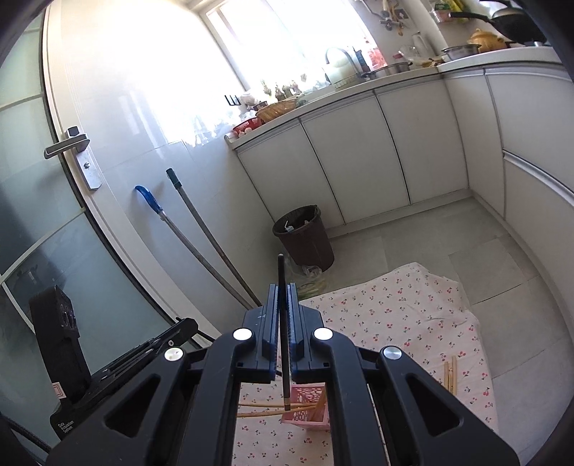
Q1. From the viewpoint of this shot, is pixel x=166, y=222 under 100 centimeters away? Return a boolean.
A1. true

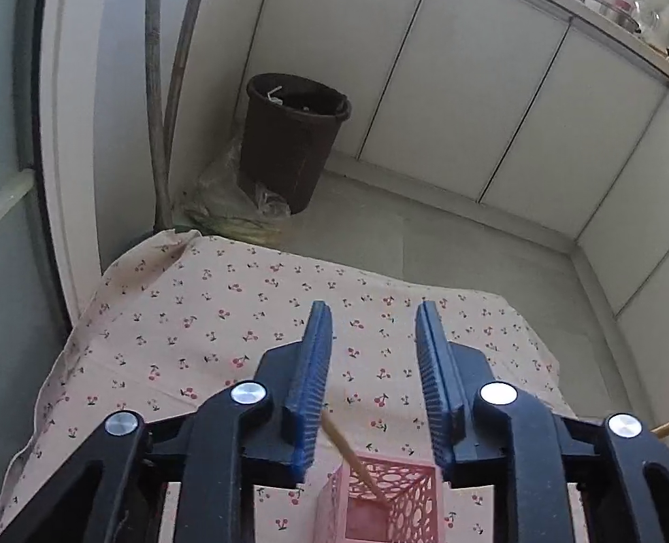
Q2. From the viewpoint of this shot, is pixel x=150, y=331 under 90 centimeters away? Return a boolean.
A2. true

